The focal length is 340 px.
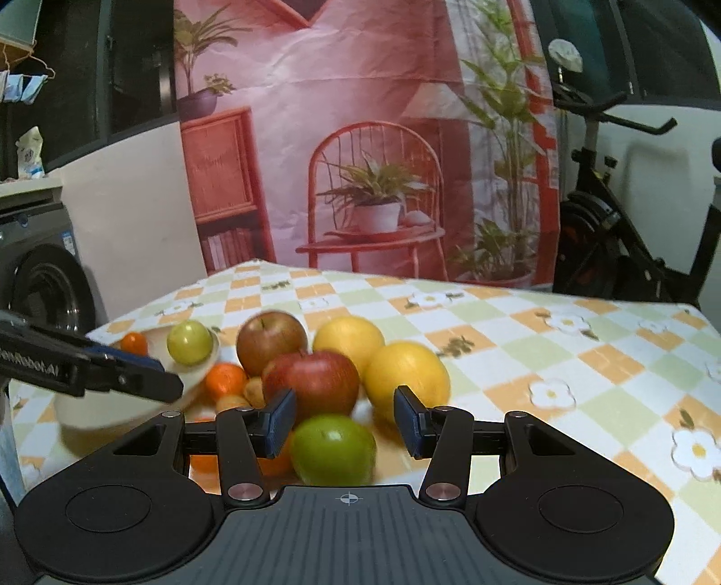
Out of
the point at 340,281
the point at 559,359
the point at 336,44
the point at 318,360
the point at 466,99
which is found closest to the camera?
the point at 318,360

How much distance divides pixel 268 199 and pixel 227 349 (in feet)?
2.10

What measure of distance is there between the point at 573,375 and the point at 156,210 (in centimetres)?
132.1

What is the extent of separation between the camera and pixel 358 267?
39.71 inches

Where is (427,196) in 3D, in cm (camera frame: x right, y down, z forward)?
(24.9, -35.8, 95.8)

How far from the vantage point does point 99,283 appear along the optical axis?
1126mm

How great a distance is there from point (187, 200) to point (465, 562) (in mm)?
1296

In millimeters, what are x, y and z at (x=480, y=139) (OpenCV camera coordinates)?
(430, -559, 906)

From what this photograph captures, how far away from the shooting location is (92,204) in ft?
3.31

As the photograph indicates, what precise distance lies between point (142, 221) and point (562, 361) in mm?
1345

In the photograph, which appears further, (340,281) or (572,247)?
(572,247)

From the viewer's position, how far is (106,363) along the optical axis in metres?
0.14

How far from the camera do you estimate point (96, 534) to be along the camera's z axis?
0.03 meters

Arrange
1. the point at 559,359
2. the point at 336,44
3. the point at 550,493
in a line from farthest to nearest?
1. the point at 336,44
2. the point at 559,359
3. the point at 550,493

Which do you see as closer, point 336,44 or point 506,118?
point 336,44

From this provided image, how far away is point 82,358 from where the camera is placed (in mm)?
114

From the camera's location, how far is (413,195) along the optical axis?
950mm

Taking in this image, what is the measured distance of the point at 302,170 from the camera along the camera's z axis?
0.87 meters

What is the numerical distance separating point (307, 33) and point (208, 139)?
42.3 cm

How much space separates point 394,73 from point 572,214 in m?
0.83

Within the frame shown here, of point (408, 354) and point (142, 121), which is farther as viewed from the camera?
point (142, 121)

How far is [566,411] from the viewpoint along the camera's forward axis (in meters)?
0.20

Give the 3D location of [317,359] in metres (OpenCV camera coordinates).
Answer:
(-0.017, 0.028, 0.205)
